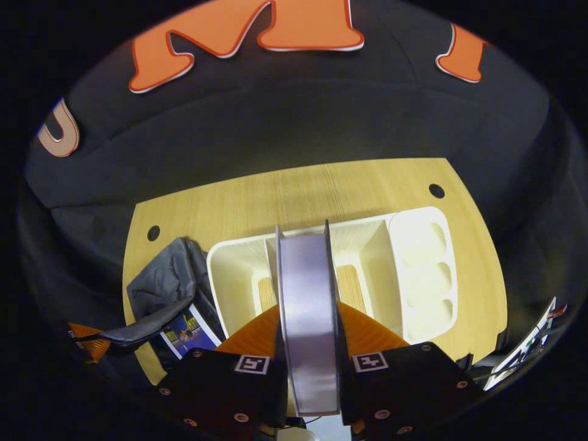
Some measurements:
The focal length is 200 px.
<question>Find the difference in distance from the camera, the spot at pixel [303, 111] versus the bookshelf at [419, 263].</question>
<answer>9.9 cm</answer>
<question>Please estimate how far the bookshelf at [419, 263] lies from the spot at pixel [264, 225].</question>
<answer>34.4 cm</answer>
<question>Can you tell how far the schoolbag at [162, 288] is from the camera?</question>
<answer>37.1 cm</answer>
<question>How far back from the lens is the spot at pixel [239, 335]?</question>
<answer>9.4 cm</answer>
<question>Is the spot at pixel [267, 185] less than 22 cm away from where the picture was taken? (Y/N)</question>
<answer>N</answer>
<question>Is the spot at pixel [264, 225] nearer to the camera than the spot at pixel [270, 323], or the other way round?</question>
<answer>the spot at pixel [270, 323]</answer>
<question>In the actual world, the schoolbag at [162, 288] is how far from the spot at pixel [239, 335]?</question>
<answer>41.6 cm</answer>
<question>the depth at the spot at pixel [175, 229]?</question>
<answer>50.1 cm</answer>
